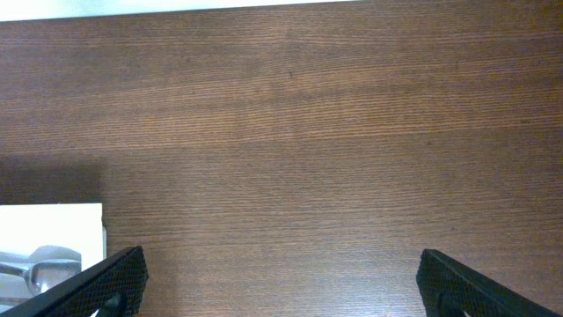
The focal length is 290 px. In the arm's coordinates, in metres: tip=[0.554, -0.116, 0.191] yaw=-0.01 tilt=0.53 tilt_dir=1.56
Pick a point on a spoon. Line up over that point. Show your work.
Spoon: pixel (47, 272)
Spot straight below the gripper: (280, 210)
Gap right in the image ≈ -0.231 m
Gap up in the image ≈ -0.061 m
Image right, in the arm's axes = (cos(yaw), sin(yaw)) = (cos(-0.01), sin(-0.01)) = (1.000, -0.010)
Image up, in the arm's axes = (-sin(yaw), cos(yaw)) = (0.010, 1.000)
Move = gap right × image right + gap up × image up = -0.231 × (1.000, -0.010) + (-0.061) × (0.010, 1.000) = (-0.232, -0.059) m
New position = tip + move = (0.554, -0.116) + (-0.232, -0.059) = (0.322, -0.175) m
Distance to move = √((-0.232)² + (-0.059)²) = 0.239 m
Lined up before moving (within 0.02 m)? 0.239 ≥ 0.02, so no
